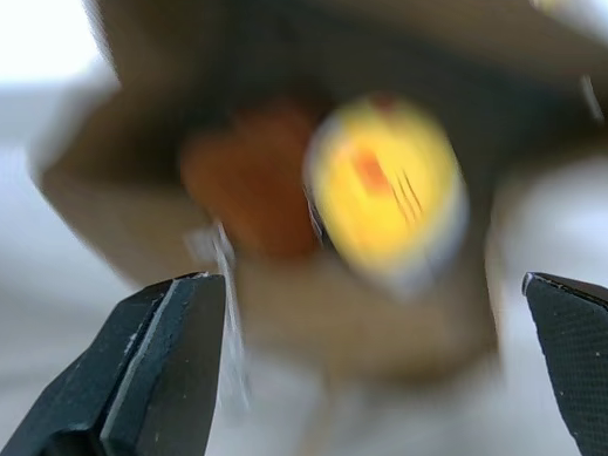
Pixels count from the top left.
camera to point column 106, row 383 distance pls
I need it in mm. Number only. 61
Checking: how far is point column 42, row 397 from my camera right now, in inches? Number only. 2.4
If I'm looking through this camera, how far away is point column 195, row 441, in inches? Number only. 2.9
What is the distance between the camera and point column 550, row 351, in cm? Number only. 9.2
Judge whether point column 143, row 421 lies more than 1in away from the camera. yes
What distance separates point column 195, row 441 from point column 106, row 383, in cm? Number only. 2.2
